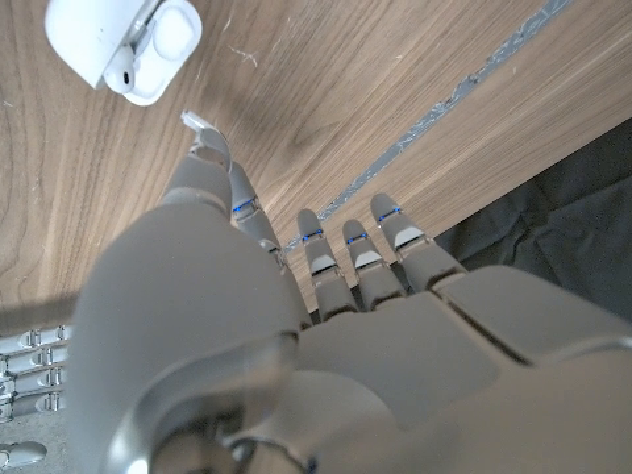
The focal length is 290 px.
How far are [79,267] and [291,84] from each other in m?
0.281

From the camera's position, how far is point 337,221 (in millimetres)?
381

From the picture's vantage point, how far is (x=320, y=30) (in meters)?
0.181

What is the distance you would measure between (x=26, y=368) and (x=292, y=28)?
15.40 inches

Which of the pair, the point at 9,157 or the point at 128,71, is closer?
the point at 128,71

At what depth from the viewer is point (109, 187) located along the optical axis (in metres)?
0.218

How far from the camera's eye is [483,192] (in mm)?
445

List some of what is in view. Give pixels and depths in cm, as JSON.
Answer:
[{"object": "white earbud", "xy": [127, 80], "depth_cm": 14.0}, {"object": "case", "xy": [104, 38], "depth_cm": 12.6}]

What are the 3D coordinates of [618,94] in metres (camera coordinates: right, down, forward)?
(0.309, -0.135, 0.346)

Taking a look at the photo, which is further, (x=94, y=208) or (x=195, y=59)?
(x=94, y=208)

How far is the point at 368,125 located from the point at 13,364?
0.419 meters

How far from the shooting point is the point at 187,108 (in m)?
0.189

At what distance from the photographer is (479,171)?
0.392 metres

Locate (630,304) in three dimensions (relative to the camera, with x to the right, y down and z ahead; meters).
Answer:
(0.376, 0.076, 0.400)

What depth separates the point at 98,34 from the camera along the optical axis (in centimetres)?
12.4

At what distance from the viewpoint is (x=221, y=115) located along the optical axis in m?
0.203

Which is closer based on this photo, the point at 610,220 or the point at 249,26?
the point at 249,26

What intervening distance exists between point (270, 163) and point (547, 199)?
0.412m
